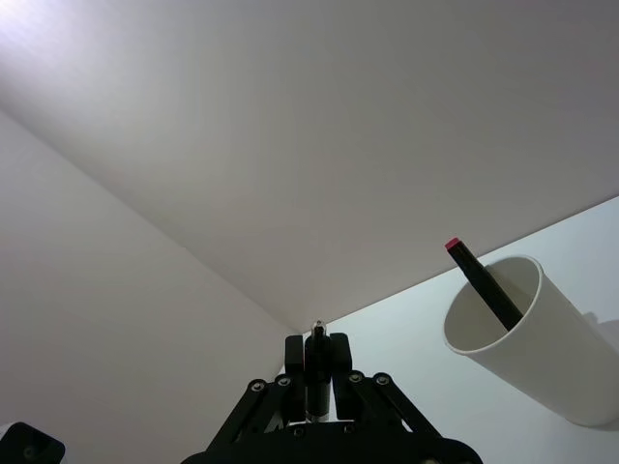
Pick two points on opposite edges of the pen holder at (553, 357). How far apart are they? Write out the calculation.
Actual size ≈ 7.1 cm
Edge pixels: (517, 388), (569, 302)
Size in pixels = √((569 − 517)² + (388 − 302)²) = 100 px
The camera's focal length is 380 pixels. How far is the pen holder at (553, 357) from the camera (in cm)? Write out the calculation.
Distance from the camera = focal length × actual size ÷ size in pixels = 380 × 7.1 ÷ 100 = 27.0 cm
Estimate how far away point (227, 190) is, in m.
0.728
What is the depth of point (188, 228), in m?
0.926
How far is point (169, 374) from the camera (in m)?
0.834
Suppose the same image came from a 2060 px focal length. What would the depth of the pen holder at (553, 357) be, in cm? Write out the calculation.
Distance from the camera = focal length × actual size ÷ size in pixels = 2060 × 7.1 ÷ 100 = 146.3 cm
